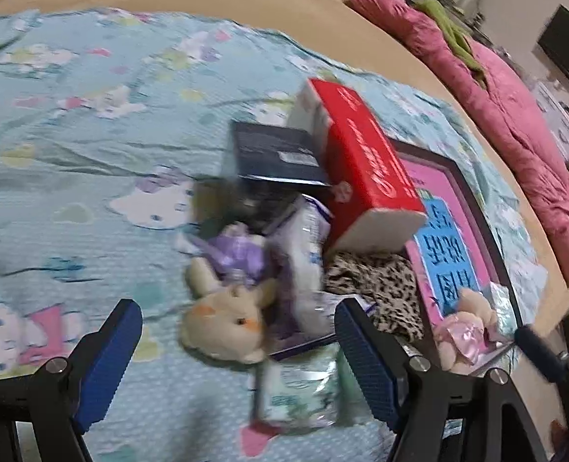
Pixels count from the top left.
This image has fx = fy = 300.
**Question:** How far would I have to move to get from point column 31, row 269 to point column 211, row 163 in a straight line, in cm? Roughly is fine. Say it as you would aloud.
**Answer:** nineteen centimetres

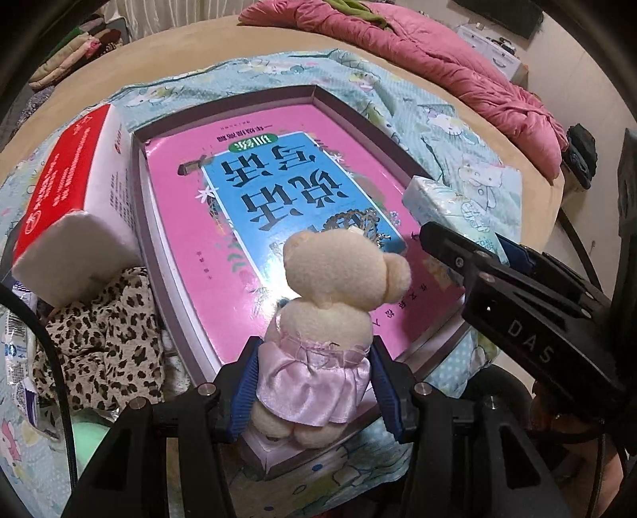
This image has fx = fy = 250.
**Question:** How far would I have to move to get from point column 477, row 320 to point column 324, row 449 in a straight line, in cm? Roughly is fine. Say it as you would aloud.
**Answer:** nine centimetres

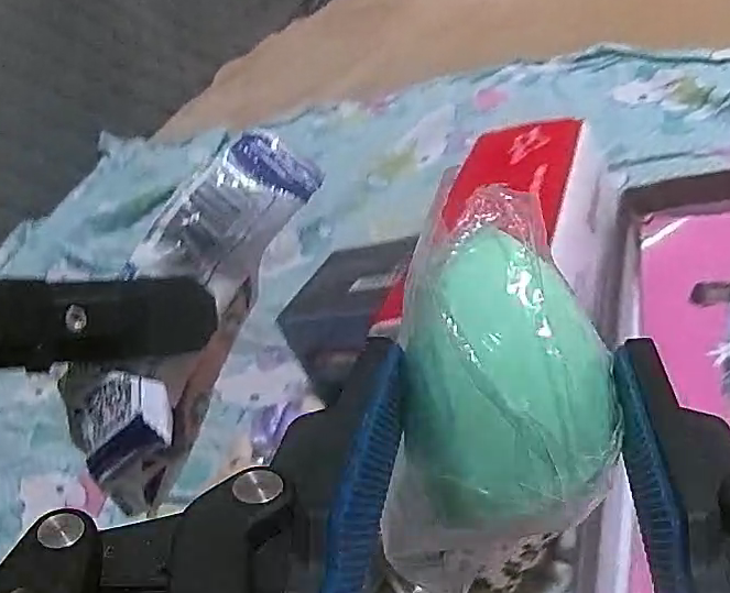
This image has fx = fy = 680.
**Question:** How far would I have to move to get from point column 113, row 178 to point column 97, row 84 in a straight line, in cm? Roughly is fine. Say it as you would aloud.
**Answer:** twenty-four centimetres

